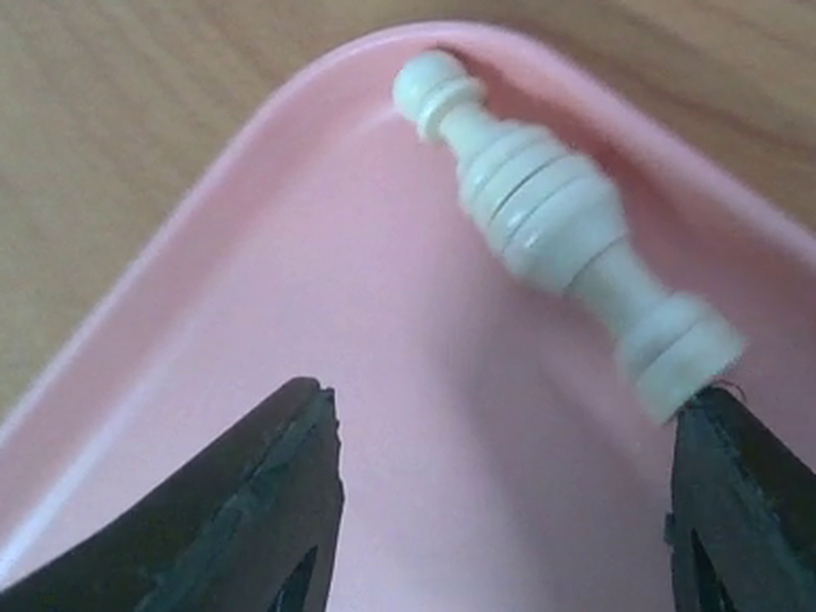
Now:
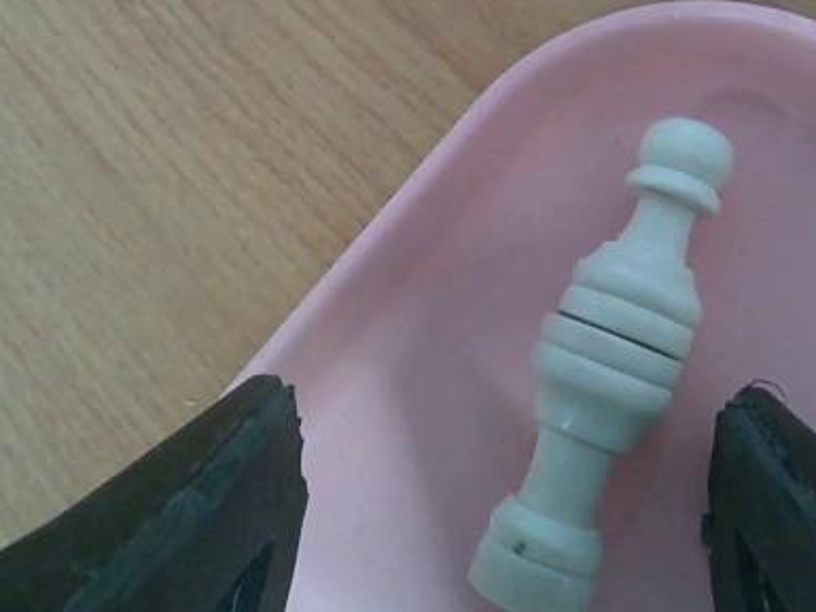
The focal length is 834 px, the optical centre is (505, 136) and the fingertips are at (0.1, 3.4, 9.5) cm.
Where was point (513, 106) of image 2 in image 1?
[298, 110]
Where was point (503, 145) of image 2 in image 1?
[289, 150]
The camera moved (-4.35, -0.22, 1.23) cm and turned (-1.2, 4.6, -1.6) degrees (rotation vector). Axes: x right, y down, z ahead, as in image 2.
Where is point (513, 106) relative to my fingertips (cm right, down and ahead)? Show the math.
Same point in image 1: (298, 110)
Lens distortion: small
With the camera's turn undone = (298, 110) rotated by (1.2, -4.6, 1.6) degrees = (226, 85)
Disparity in x = 226 − 513 = -287 px
Pixels from centre = 226 − 505 = -279 px
Depth = (focal length × move right − pixels from centre × move ahead) ÷ disparity = (834 × (-4.35) − (-279) × 1.23) ÷ (-287) = (-3627.9 − (-343.17)) ÷ (-287) = -3284.73 ÷ (-287) = 11.4 cm
Right of the camera = (x − centre x) × depth ÷ focal length = (513 − 505) × 11.4 ÷ 834 = 0.1 cm
Down from the camera = (y − centre y) × depth ÷ focal length = (106 − 136) × 11.4 ÷ 834 = -0.4 cm
From the fingertips = (right, down, depth) − fingertips = (0.1, -0.4, 11.4) − (0.1, 3.4, 9.5) = (0.0, -3.8, 1.9) cm
Between the fingers? no
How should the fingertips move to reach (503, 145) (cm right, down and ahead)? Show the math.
Same point in image 1: (289, 150)
Lens distortion: small
With the camera's turn undone = (289, 150) rotated by (1.2, -4.6, 1.6) degrees = (216, 126)
Disparity in x = 216 − 503 = -287 px
Pixels from centre = 216 − 505 = -289 px
Depth = (focal length × move right − pixels from centre × move ahead) ÷ disparity = (834 × (-4.35) − (-289) × 1.23) ÷ (-287) = (-3627.9 − (-355.47)) ÷ (-287) = -3272.43 ÷ (-287) = 11.4 cm
Right of the camera = (x − centre x) × depth ÷ focal length = (503 − 505) × 11.4 ÷ 834 = 0.0 cm
Down from the camera = (y − centre y) × depth ÷ focal length = (145 − 136) × 11.4 ÷ 834 = 0.1 cm
From the fingertips = (right, down, depth) − fingertips = (0.0, 0.1, 11.4) − (0.1, 3.4, 9.5) = (-0.1, -3.3, 1.9) cm
Between the fingers? no
